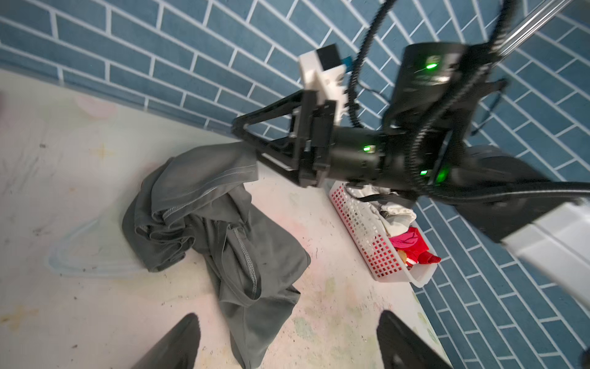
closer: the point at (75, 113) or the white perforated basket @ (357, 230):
the point at (75, 113)
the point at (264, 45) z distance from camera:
41.1 cm
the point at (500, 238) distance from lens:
16.2 cm
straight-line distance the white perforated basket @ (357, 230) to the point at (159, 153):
51.1 cm
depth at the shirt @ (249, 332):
30.6 cm
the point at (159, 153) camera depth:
38.3 cm
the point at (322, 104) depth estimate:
19.8 cm
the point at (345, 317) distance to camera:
44.3 cm
